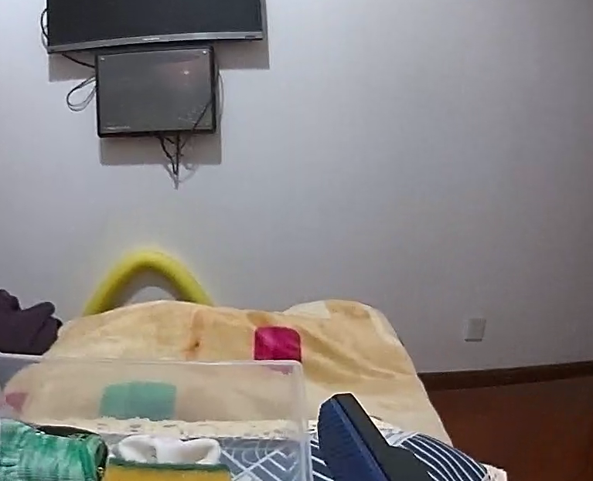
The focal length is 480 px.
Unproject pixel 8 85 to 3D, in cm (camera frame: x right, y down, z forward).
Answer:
(-98.5, -58.8, 142.3)

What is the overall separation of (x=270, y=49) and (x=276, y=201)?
1.708 feet

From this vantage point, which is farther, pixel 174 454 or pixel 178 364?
pixel 178 364

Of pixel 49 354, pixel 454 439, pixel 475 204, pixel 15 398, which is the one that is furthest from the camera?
pixel 475 204

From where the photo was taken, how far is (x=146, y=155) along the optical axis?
1.54 meters

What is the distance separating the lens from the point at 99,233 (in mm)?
1574

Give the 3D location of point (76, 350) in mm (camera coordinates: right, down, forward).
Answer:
(-377, 193, 751)

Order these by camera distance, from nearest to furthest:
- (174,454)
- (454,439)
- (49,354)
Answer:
(174,454)
(49,354)
(454,439)

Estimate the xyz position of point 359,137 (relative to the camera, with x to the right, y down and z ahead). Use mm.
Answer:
(227, -350, 1628)

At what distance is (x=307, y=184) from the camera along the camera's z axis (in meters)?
1.64

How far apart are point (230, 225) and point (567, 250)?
1425 millimetres

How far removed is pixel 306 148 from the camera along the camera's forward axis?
161.2 centimetres

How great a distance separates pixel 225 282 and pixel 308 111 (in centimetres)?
65.8

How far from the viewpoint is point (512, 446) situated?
1492mm

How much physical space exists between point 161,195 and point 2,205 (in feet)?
1.97

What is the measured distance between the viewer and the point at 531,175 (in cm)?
173.8

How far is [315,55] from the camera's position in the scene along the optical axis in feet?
5.11

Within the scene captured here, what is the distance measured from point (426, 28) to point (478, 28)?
0.757 ft

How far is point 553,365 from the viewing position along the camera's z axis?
193.3cm

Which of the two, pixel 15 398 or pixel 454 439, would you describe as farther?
pixel 454 439

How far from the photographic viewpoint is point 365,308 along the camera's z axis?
0.99 metres

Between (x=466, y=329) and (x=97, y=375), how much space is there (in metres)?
1.74

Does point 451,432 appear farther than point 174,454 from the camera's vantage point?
Yes
